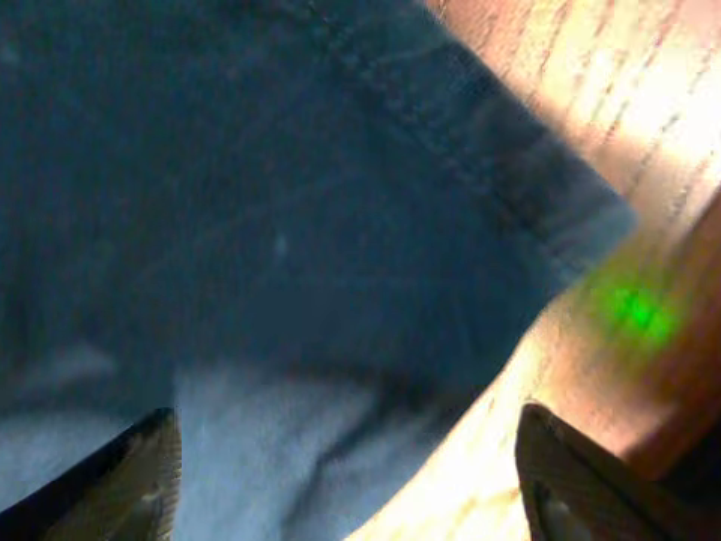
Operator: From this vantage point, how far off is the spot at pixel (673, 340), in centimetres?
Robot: 11.2 cm
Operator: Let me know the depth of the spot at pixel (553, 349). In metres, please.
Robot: 0.111 m
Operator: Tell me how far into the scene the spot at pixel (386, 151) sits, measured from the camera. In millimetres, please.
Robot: 88 mm
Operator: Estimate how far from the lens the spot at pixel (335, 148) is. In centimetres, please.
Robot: 8.8 cm
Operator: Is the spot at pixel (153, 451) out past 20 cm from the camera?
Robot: no
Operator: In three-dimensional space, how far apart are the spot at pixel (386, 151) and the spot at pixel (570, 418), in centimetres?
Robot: 8.2 cm
